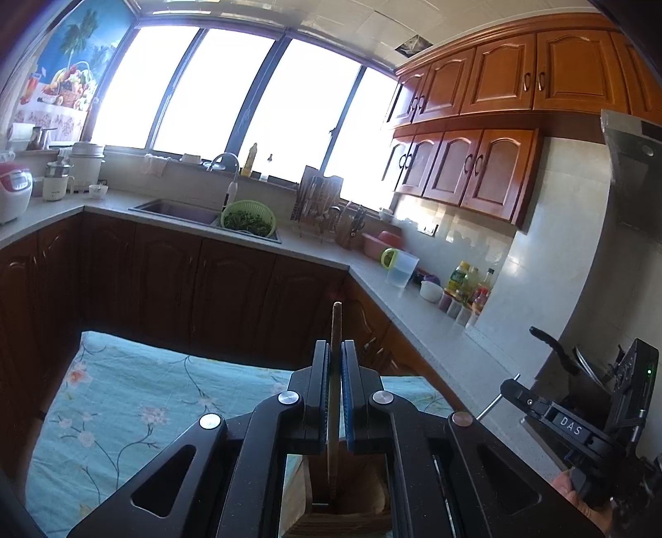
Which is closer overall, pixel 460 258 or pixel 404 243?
pixel 460 258

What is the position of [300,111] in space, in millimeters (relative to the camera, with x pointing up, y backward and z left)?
(1268, -1614, 247)

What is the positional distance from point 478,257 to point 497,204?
40.7 cm

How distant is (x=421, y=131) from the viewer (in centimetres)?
146.7

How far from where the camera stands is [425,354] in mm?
713

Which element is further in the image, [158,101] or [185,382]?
[158,101]

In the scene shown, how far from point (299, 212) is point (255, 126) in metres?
0.748

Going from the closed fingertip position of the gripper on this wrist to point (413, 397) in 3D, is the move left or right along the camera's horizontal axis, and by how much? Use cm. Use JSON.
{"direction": "right", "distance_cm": 18.2}

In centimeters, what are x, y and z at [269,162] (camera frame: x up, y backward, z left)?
(85.1, -166.8, 45.9)

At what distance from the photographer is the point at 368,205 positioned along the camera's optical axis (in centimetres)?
206.5

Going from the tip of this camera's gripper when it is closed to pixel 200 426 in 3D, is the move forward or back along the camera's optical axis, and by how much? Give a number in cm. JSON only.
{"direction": "back", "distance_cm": 6.3}

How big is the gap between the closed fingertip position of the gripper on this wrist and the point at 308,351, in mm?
1329

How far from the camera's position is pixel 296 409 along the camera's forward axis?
0.082 m

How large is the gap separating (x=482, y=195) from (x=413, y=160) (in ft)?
2.409

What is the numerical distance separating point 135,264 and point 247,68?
153.4 cm

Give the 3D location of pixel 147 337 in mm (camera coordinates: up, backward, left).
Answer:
(-280, -1071, 962)

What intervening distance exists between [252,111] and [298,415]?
195.7 cm

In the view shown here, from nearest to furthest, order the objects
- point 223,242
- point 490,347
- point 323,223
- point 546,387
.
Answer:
point 546,387, point 490,347, point 223,242, point 323,223

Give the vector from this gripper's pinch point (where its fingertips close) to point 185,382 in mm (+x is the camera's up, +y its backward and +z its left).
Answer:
(-137, -242, 257)

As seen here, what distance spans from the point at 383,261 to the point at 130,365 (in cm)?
128.4

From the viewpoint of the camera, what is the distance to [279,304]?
1.254 m

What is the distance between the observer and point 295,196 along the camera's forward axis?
164.3 cm

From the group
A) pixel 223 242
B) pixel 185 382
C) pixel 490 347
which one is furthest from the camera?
pixel 223 242

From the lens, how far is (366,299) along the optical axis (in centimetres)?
113.2

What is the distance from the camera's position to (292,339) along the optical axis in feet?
4.445

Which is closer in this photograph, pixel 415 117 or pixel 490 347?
pixel 490 347

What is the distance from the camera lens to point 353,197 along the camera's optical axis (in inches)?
78.98
